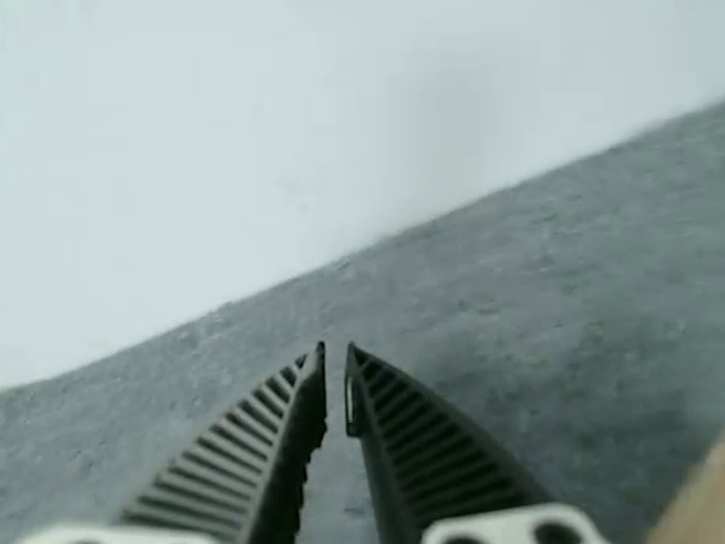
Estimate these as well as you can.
Input: If I'm looking through this camera, how far away is the spot at pixel 603,230?
[A] 3.6 in
[B] 8.7 in
[C] 5.6 in
Output: B
Input: Looking at this photo, would you say the spot at pixel 125,295 is nearer to the camera than the spot at pixel 594,257?
[A] Yes
[B] No
Output: B
Input: How far off is the spot at pixel 540,134 from whoever took this picture?
[A] 9.6 in
[B] 6.0 in
Output: A
Input: Give me the depth of the spot at pixel 702,163.
[A] 5.0 in
[B] 9.0 in
Output: B
